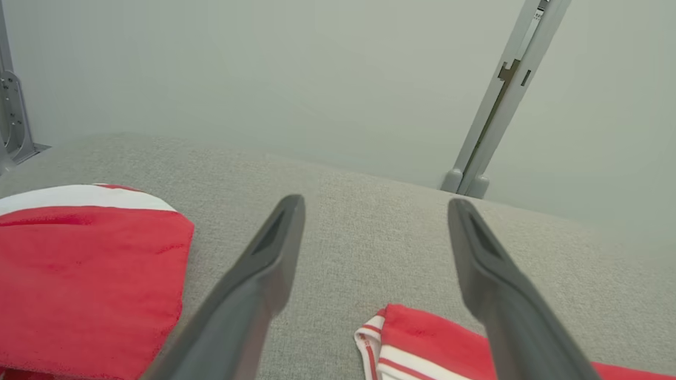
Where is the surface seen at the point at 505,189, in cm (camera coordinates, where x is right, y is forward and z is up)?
(42.4, 88.4, 0.1)

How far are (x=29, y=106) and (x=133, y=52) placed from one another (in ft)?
0.95

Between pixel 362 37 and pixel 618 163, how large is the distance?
0.69 m

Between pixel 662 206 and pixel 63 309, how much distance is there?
1.21 m

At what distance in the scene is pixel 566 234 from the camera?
0.45m

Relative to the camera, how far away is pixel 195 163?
0.41m

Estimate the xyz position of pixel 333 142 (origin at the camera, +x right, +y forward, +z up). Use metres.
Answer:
(-0.008, 0.834, 0.110)

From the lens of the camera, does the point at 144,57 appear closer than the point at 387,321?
No

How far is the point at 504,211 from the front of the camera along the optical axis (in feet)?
1.56

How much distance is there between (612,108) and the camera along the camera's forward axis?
75.3 centimetres

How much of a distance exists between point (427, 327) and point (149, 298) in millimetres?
179

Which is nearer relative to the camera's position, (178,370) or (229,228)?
(178,370)

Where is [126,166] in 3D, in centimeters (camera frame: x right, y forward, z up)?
(-21.6, 38.2, 2.4)

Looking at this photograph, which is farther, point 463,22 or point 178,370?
point 463,22

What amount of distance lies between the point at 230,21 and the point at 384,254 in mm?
590

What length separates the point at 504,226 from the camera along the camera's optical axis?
43.1cm

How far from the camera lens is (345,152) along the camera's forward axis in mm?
847

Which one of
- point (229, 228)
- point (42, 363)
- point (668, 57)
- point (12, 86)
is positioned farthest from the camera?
point (12, 86)

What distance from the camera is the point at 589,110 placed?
76.1 centimetres

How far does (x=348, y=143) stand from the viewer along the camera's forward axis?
0.83 metres

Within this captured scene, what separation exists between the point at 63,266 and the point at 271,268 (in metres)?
0.20

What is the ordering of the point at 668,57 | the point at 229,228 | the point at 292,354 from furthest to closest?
the point at 668,57 > the point at 229,228 > the point at 292,354

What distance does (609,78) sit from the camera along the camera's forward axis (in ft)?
2.37
